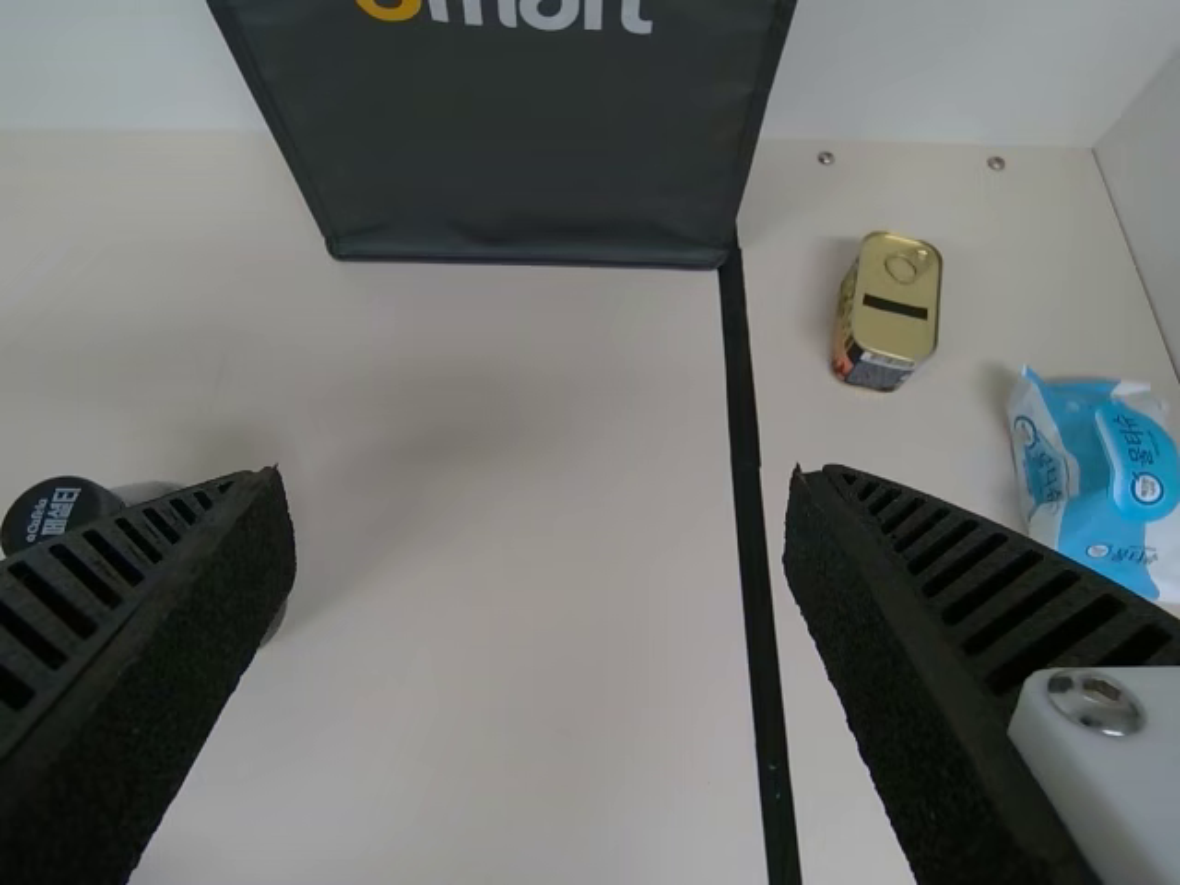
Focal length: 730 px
Question: How much is the width of the can at 891,294, in cm? Round it. Number only.
Answer: 6

Question: If you measured the can at 891,294 with a tape, what would you get along its longest side, in cm? Round it. Number only.
Answer: 11

Question: Please compute the straight-line distance between the black strip at 734,327 and the blue-white packet at 1092,443. (Unit: cm) Round it. Number only.
Answer: 23

Question: Between the blue-white packet at 1092,443 and the black strip at 734,327, which is further from where the shot was taken?
Answer: black strip

